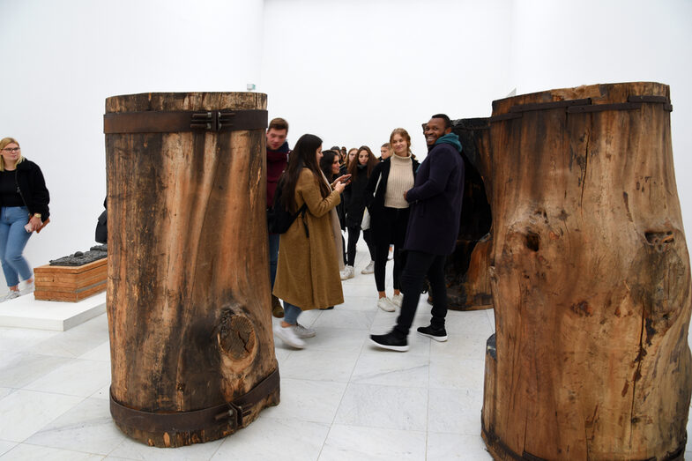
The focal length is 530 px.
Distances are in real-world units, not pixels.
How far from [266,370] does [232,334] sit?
36 centimetres

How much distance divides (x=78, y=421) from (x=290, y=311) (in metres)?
1.57

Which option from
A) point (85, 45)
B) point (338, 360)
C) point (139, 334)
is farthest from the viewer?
point (85, 45)

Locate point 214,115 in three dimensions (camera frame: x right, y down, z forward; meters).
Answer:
(-0.57, -0.50, 2.31)

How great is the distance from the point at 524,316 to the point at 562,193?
19.1 inches

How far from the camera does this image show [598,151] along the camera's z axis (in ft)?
5.96

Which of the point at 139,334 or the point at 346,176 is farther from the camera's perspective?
the point at 346,176

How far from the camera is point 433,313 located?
153 inches

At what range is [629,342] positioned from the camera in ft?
6.10

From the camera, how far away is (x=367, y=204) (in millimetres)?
4574

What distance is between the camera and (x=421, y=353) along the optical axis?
11.8 ft

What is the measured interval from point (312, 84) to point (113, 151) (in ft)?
30.6

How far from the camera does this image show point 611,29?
4.95 m

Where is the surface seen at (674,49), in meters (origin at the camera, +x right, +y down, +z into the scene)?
(2.42, -1.33, 3.91)

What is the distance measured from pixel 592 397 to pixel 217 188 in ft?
5.68

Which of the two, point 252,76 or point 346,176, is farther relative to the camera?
point 252,76

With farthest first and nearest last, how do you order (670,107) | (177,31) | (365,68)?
(365,68), (177,31), (670,107)

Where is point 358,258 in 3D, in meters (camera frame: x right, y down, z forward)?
(0.17, 0.39, 7.36)

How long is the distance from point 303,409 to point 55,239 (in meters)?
4.66

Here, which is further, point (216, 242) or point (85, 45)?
point (85, 45)

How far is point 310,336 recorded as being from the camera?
3971 millimetres

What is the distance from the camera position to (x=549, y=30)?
741 cm

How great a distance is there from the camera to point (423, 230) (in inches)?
138
